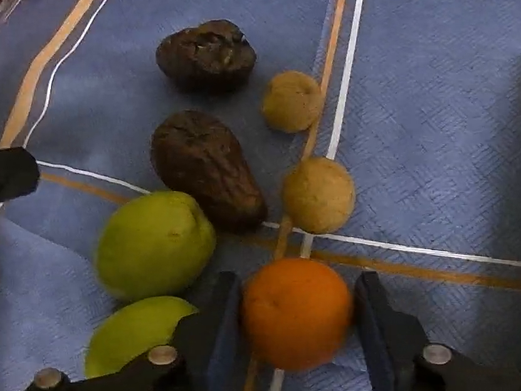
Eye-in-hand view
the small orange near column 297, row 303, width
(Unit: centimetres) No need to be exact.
About 3 centimetres.
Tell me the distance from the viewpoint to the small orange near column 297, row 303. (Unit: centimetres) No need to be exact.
Approximately 10 centimetres.
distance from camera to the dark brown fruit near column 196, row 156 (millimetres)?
The camera is 137 millimetres from the dark brown fruit near column 196, row 156.
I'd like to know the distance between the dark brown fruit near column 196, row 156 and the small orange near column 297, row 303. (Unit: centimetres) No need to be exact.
Around 7 centimetres, point to point.
